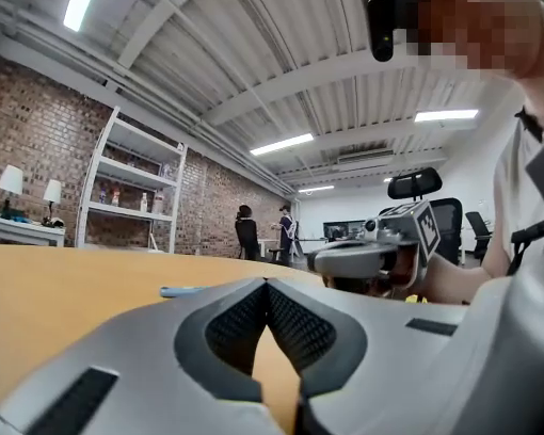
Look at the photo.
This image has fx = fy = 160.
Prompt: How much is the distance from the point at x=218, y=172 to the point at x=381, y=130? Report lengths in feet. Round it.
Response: 11

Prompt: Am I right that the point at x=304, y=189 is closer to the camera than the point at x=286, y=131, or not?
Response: No

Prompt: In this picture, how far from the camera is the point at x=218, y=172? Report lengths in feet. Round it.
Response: 10

